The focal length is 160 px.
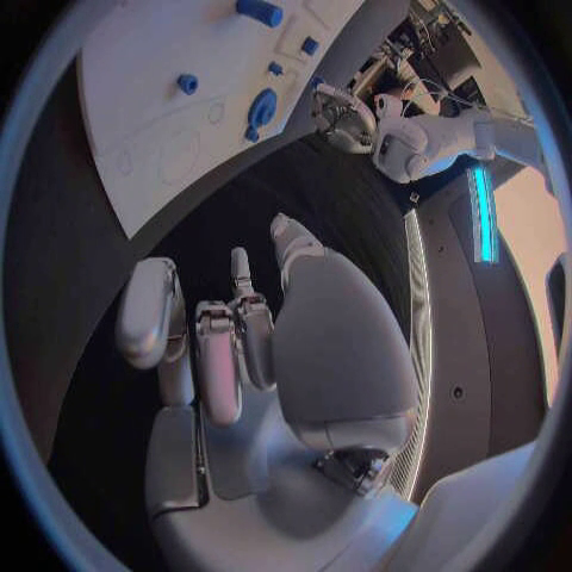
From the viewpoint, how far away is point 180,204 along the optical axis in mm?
228

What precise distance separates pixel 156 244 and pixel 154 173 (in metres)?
0.129

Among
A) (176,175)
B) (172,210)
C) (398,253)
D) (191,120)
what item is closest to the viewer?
(191,120)

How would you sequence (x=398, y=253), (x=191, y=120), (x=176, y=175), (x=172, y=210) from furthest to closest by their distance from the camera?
(x=398, y=253) → (x=172, y=210) → (x=176, y=175) → (x=191, y=120)

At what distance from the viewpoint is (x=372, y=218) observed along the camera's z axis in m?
1.363

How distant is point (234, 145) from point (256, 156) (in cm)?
15.0

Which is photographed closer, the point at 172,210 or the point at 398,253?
the point at 172,210

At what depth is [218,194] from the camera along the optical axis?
1.045ft

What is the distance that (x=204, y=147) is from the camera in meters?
0.173

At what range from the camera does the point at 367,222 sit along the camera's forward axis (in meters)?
1.287

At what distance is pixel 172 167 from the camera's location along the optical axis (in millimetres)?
146

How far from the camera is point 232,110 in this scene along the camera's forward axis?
0.163 m

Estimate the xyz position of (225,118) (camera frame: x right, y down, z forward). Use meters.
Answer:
(-0.076, -0.181, 0.165)

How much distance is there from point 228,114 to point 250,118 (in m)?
0.052

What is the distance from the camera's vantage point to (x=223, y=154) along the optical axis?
0.224m

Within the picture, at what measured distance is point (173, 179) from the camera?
161 millimetres

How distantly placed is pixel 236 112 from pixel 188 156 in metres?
0.086

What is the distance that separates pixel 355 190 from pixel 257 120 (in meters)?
1.445

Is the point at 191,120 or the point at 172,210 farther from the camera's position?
the point at 172,210

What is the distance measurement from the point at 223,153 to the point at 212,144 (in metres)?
0.041

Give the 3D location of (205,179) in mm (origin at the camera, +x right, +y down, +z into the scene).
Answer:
(-138, -154, 249)

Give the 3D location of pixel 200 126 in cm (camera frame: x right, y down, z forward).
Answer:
(-9.6, -15.0, 14.0)
